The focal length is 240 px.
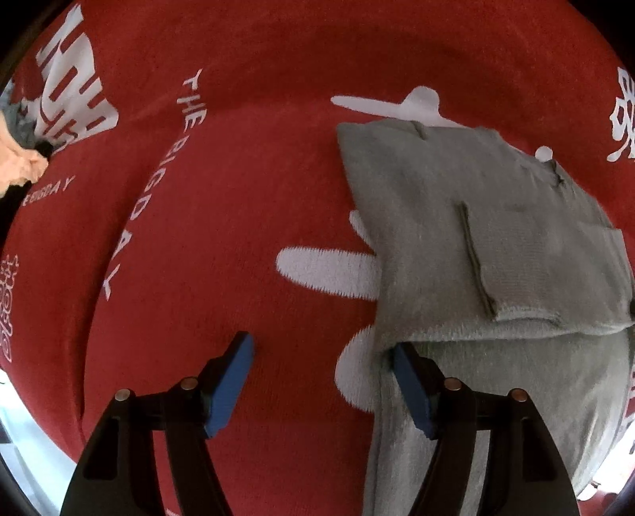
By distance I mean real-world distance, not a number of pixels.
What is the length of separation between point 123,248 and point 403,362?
9.15 inches

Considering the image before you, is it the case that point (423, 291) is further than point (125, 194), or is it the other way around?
point (125, 194)

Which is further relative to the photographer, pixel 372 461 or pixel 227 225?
pixel 227 225

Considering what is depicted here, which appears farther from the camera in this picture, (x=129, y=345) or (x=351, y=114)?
(x=351, y=114)

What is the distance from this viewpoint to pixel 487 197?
0.491 ft

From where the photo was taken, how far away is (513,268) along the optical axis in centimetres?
11.5

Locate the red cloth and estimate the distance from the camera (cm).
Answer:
[237, 198], 17.0 cm

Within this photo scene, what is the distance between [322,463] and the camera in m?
0.103

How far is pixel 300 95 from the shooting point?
215 mm

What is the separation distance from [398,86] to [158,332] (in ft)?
1.022

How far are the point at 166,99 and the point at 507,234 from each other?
381 millimetres

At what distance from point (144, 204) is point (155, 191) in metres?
0.017

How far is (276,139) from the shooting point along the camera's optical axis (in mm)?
193

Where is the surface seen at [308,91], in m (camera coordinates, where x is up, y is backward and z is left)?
(0.192, -0.212, 0.008)

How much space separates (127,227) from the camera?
0.591 feet

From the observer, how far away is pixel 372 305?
0.429ft

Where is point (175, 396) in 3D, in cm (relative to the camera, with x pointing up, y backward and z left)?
(-4.4, -6.7, 4.9)

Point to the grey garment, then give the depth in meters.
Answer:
(476,246), 0.125 meters

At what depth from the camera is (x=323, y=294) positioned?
5.35 inches
